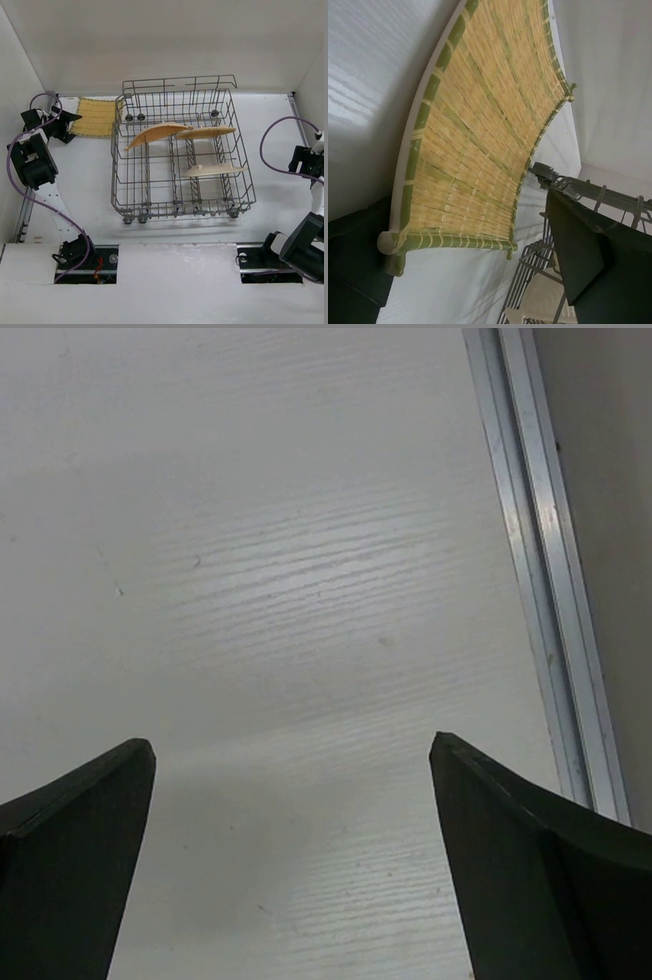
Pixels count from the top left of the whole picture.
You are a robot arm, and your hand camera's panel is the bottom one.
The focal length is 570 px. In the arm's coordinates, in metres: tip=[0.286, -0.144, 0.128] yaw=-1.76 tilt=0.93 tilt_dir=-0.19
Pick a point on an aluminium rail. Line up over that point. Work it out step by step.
Aluminium rail: pixel (552, 600)
Spot straight below the gripper: (304, 730)
Error right in the picture ~ 0.121 m
Error up in the picture ~ 0.061 m
Picture right, in the arm's axes = (cos(yaw), sin(yaw)) = (cos(-1.76), sin(-1.76)) = (-0.188, -0.982)
Picture up, in the arm's axes = (-sin(yaw), cos(yaw)) = (0.982, -0.188)
Move = error right * picture right + error up * picture up = 0.121 * (-0.188, -0.982) + 0.061 * (0.982, -0.188) = (0.037, -0.130) m
New position = tip + move = (0.286, -0.144) + (0.037, -0.130) = (0.323, -0.274) m
Distance to move = sqrt(0.037**2 + (-0.130)**2) = 0.135 m
Lined up before the move (within 0.02 m)? 0.135 >= 0.02, so no
